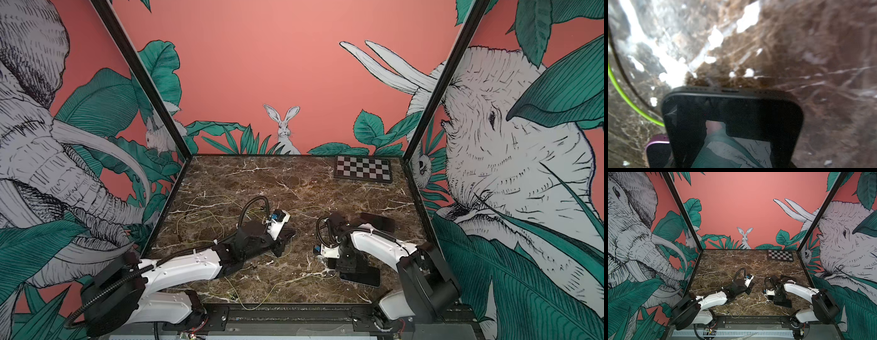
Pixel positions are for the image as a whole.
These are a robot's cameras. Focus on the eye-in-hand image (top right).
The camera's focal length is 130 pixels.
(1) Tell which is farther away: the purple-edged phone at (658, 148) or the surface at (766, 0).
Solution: The purple-edged phone at (658, 148)
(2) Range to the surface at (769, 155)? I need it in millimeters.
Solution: 67 millimeters
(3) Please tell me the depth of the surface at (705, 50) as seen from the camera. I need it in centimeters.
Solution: 7.2 centimeters
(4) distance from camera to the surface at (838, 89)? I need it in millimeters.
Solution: 94 millimeters
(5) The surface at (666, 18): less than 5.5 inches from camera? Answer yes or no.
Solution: Yes
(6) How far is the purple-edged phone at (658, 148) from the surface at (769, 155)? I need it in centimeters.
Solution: 8.2 centimeters
